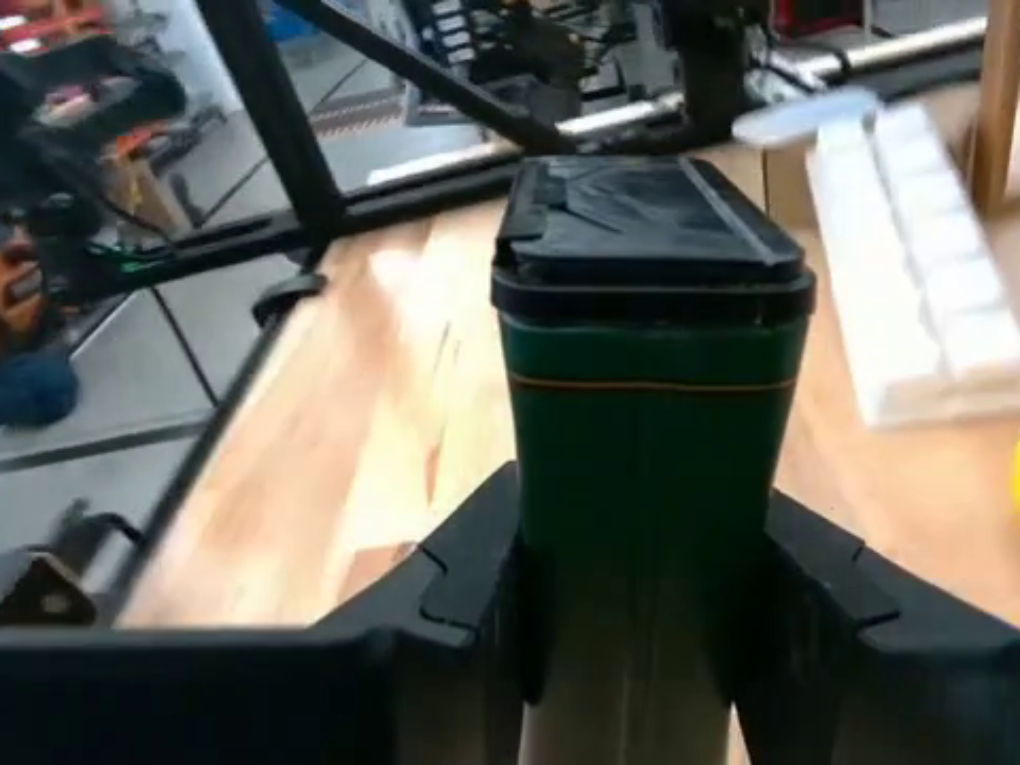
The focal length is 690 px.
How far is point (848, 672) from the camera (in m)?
0.061
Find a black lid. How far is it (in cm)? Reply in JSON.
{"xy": [636, 241], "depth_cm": 6.6}
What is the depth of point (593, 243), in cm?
6.6
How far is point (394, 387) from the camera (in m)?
0.399
